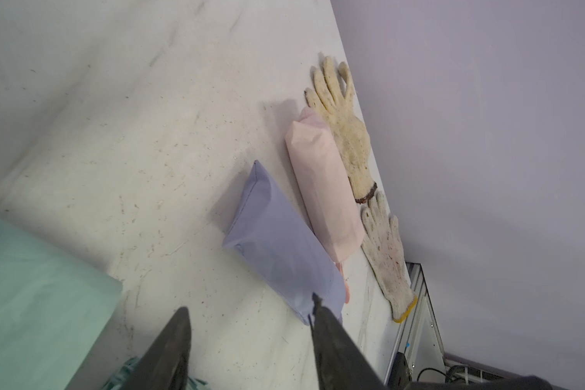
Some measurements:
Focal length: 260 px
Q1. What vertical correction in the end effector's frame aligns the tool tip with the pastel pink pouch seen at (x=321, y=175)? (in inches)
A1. down: 1.8 inches

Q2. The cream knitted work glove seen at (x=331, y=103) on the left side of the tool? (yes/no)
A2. no

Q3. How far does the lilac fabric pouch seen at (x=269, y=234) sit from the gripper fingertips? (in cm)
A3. approximately 13.0 centimeters

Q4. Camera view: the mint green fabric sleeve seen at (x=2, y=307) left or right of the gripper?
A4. left

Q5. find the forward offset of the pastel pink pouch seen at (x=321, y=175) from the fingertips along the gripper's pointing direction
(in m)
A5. approximately 0.197 meters

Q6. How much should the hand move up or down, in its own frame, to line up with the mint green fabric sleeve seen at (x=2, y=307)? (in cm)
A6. down: 2.3 centimeters

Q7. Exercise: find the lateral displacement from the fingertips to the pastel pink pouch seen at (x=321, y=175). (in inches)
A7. right: 2.8 inches

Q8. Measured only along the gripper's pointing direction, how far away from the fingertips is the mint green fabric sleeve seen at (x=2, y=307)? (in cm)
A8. approximately 2.3 centimeters

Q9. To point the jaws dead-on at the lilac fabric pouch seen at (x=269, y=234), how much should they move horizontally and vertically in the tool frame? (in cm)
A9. right: 1.0 centimeters, down: 5.7 centimeters

